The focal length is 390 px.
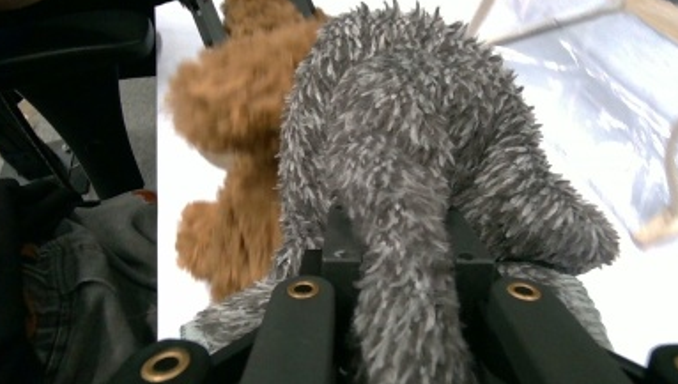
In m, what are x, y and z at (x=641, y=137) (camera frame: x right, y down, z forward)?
(0.236, -0.043, 0.291)

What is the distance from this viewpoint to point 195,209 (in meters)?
0.24

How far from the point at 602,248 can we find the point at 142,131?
5.166 ft

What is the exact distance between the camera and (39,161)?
1.26 m

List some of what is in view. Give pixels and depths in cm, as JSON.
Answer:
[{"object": "narrow grey limb", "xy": [408, 275], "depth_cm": 7.0}, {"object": "bag", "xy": [615, 101], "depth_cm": 32.0}, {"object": "bear", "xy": [234, 94], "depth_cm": 17.1}]

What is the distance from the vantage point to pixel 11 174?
1.32 metres

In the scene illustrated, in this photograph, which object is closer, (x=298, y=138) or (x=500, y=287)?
(x=500, y=287)

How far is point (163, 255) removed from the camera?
270 millimetres

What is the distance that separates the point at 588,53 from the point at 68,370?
51.9cm

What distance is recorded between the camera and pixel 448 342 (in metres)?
0.06

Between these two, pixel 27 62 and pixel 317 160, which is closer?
pixel 317 160

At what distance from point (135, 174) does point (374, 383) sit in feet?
1.90

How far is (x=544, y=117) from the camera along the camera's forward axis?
0.32 metres

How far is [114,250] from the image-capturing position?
1.222ft

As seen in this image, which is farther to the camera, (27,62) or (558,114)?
(27,62)

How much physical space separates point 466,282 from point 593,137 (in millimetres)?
289

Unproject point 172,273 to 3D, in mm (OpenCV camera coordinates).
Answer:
(-112, 55, 261)

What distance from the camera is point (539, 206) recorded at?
0.307ft
